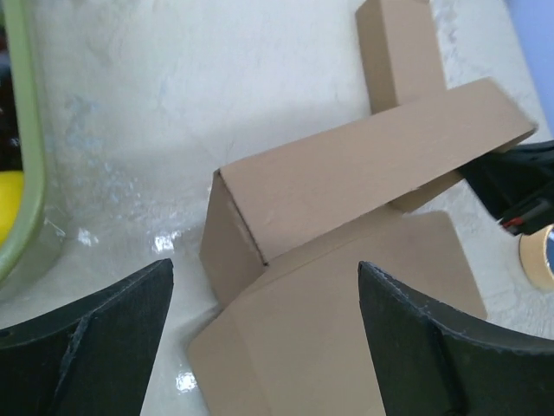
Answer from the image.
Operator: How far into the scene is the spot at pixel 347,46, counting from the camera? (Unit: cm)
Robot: 47.5 cm.
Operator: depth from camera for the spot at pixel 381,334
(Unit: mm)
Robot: 112 mm.
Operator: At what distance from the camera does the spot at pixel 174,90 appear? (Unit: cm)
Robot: 36.9 cm.
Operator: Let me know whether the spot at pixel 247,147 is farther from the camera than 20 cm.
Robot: Yes.
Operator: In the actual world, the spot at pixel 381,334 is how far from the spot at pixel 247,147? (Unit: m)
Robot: 0.307 m.
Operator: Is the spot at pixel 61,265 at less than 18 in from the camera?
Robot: Yes.
